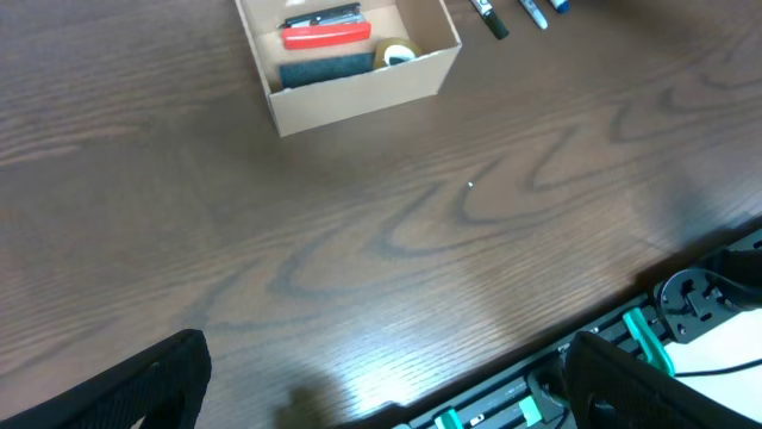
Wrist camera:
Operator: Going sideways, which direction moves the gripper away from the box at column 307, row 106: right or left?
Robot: Right
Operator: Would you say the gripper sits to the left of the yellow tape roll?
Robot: Yes
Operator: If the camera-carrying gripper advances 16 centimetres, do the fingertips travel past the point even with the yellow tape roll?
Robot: No
